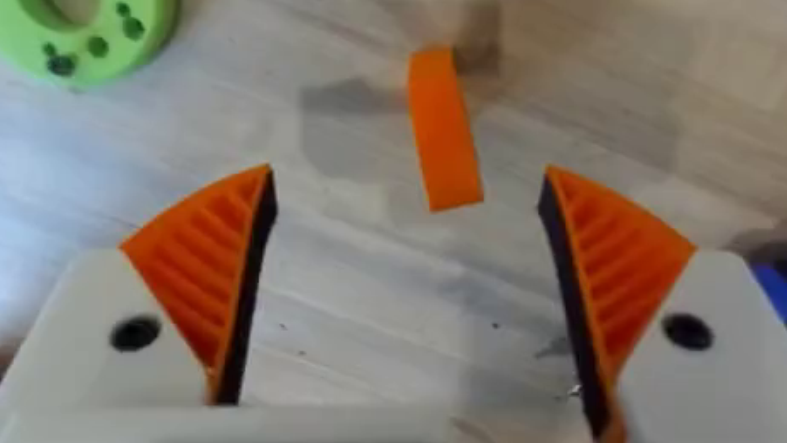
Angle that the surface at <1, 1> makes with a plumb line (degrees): 87°
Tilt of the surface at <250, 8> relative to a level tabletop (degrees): 0°
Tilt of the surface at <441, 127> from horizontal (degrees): 64°
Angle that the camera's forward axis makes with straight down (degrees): 27°
